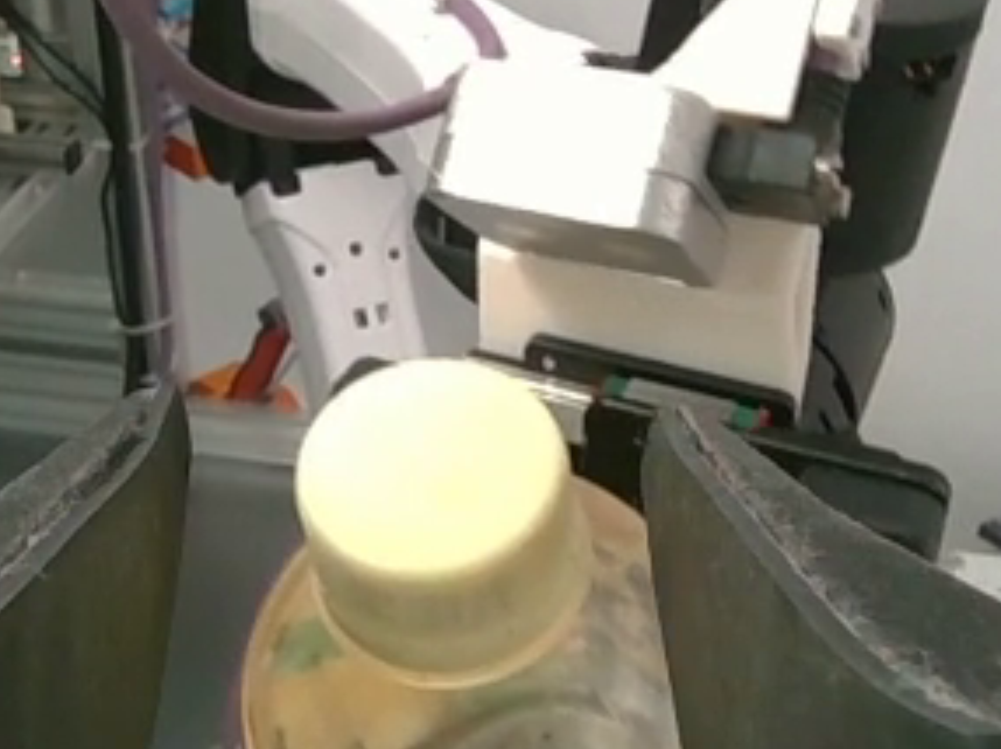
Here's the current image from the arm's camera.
> Determine whether the cap is wider than 0.01 m.
a) Yes b) No
a
> If I'm looking through this camera, how far away is the cap?
a) 0.04 m b) 0.14 m c) 0.06 m d) 0.09 m
b
